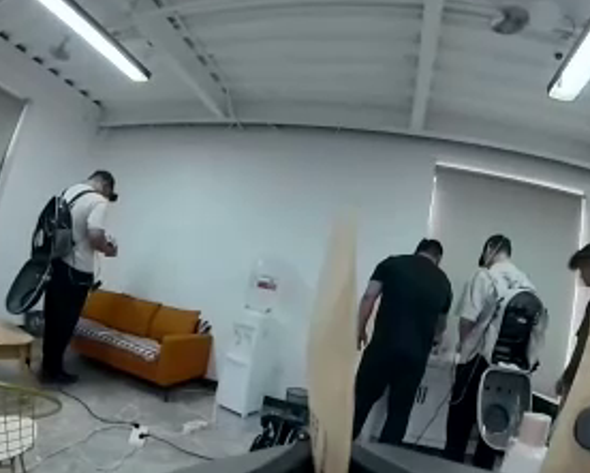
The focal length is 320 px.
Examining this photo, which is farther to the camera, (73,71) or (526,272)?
(73,71)

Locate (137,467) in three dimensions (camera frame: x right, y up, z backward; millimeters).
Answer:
(-868, -1185, -1372)

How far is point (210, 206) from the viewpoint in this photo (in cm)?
342.9

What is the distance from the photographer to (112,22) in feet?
7.932

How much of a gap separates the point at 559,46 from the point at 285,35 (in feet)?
6.367

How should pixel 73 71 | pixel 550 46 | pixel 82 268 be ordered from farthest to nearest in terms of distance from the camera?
pixel 73 71
pixel 82 268
pixel 550 46

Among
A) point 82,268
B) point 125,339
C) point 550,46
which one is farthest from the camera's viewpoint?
point 125,339

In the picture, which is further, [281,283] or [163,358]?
[281,283]

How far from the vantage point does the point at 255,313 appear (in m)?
2.583

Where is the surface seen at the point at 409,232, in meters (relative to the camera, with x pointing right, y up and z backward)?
(1.044, 0.056, -2.864)

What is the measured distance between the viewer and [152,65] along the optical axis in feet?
9.889

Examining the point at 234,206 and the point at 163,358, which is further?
the point at 234,206

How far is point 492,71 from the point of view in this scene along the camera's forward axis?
211.3 centimetres

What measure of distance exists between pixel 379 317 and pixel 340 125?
1.992 m

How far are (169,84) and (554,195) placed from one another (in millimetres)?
4135

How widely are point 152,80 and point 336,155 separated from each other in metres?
2.122

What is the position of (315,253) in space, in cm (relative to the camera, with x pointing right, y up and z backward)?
(18.8, -15.7, -301.8)

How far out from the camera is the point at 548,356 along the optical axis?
7.656 feet

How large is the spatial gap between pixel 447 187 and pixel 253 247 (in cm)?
198.8

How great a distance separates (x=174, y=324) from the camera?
2.969 metres

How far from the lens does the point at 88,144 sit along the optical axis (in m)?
4.025

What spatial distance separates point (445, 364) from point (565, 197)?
220.9cm

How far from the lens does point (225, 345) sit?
301.4cm
